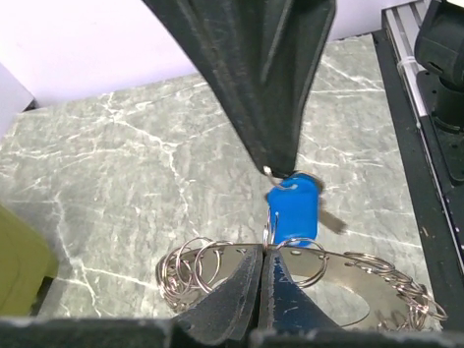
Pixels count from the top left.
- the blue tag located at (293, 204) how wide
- 0.8in
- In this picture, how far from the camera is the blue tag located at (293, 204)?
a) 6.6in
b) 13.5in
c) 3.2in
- a
